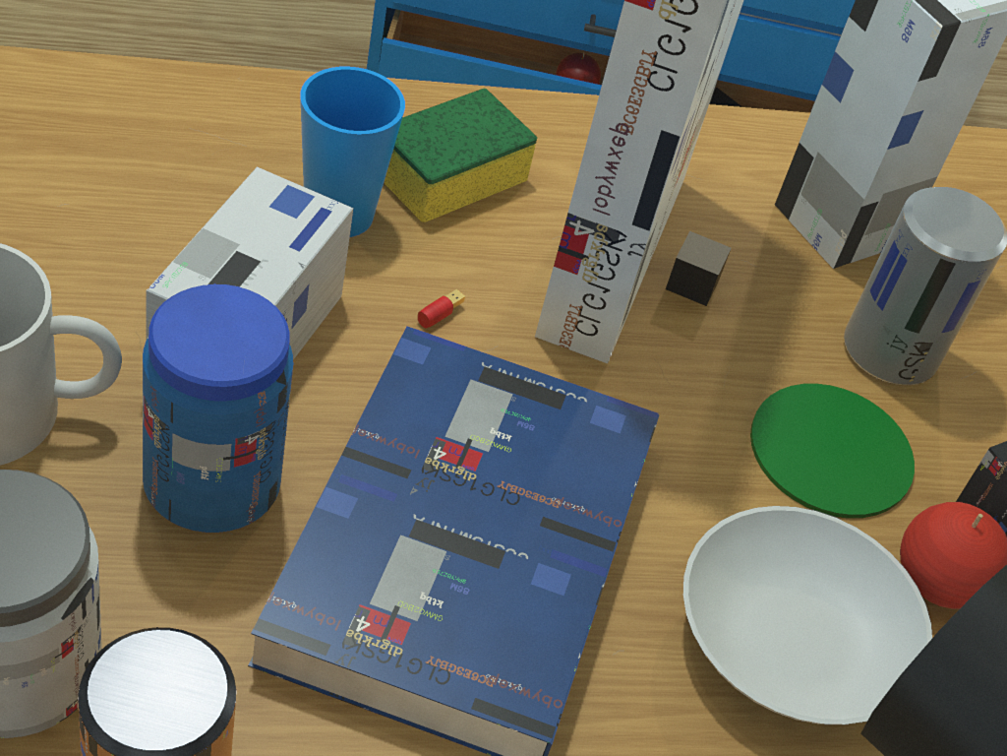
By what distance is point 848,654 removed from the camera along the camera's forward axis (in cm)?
89.3

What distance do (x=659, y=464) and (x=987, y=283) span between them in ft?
1.05

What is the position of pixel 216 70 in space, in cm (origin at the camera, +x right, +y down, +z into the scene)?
(-20.6, -22.1, 114.3)

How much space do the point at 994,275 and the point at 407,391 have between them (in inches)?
18.27

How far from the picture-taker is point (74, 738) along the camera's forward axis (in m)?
0.79

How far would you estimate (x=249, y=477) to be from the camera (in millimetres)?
848

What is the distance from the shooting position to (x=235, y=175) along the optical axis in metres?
1.07

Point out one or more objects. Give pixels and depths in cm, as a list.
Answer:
- book (459, 548): 86.2 cm
- bowl (803, 612): 90.7 cm

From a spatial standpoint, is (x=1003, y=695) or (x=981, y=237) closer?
(x=1003, y=695)

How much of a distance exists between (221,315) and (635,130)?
9.88 inches

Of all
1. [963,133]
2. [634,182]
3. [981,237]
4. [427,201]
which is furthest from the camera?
[963,133]

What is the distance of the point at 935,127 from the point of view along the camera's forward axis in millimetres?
1044

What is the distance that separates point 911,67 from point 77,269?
535mm

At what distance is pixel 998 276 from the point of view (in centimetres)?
113.8

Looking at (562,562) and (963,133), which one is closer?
(562,562)

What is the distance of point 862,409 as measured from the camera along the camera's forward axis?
1.02 m

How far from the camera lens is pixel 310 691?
0.83m

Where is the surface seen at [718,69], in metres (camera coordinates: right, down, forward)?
(0.140, -0.200, 1.035)
